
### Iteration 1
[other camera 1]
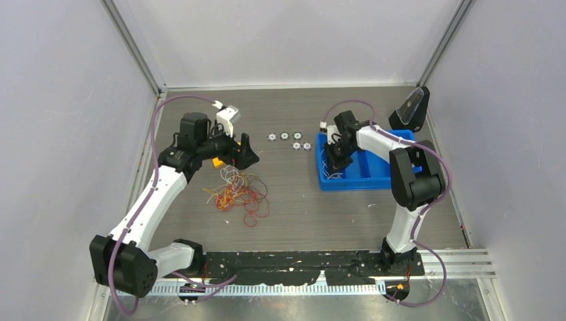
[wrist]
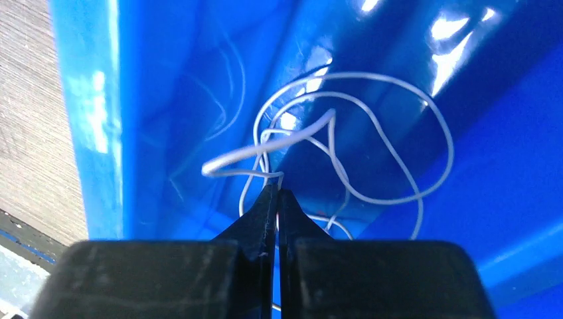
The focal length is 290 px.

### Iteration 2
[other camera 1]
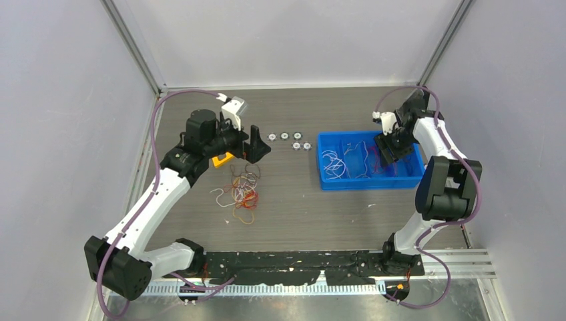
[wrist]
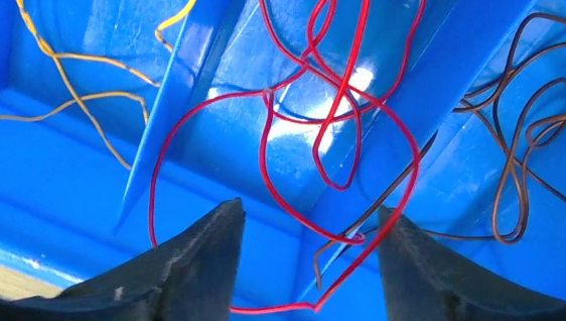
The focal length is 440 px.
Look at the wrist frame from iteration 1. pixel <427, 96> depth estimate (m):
0.109
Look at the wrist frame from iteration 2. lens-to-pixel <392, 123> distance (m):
0.179
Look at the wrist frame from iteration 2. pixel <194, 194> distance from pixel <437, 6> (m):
0.141
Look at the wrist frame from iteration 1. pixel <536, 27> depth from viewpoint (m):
0.088
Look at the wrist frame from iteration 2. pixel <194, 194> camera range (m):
0.222
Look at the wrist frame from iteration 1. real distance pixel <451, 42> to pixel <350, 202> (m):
0.086
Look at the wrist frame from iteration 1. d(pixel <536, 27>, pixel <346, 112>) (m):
0.066
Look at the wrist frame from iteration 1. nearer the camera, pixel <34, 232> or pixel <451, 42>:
pixel <451, 42>
